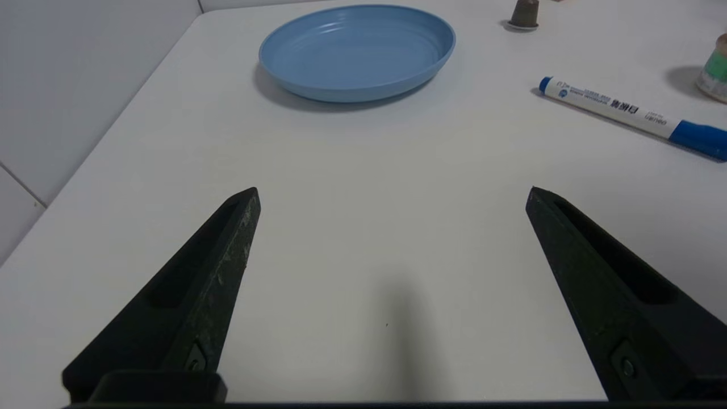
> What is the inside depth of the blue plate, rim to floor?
2.2 cm
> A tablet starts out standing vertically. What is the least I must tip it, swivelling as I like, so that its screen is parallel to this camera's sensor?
46 degrees
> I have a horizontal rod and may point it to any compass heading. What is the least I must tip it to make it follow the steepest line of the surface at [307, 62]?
4 degrees
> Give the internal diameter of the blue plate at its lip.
18.2 cm
